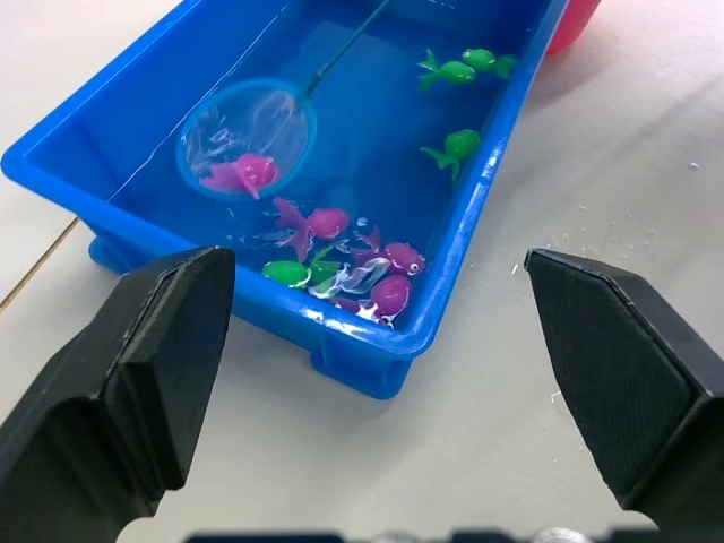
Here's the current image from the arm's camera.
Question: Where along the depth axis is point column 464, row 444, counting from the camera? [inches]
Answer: 7.9 in

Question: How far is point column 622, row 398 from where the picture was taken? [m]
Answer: 0.067 m

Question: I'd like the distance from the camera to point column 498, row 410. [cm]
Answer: 20.7 cm

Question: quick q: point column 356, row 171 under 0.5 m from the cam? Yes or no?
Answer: yes

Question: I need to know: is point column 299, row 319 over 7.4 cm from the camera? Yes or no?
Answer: yes

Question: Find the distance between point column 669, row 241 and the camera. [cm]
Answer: 26.1 cm

